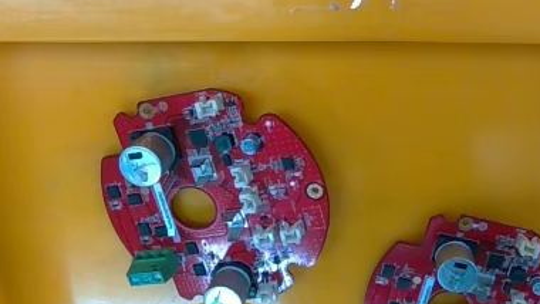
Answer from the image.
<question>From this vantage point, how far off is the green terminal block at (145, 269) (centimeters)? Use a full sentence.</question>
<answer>Looking through the camera, the green terminal block at (145, 269) is about 22.3 cm away.</answer>
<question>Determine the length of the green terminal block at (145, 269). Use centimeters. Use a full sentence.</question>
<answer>The object referred to as the green terminal block at (145, 269) is roughly 2.1 cm long.</answer>
